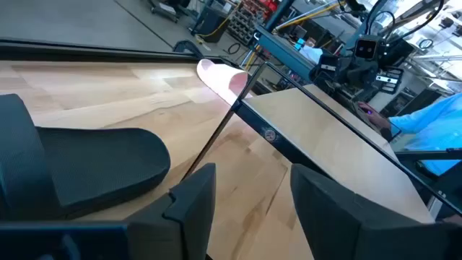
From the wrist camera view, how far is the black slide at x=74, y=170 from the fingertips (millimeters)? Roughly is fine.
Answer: roughly 155 mm
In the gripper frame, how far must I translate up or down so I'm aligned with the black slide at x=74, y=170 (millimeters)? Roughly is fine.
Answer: down 36 mm
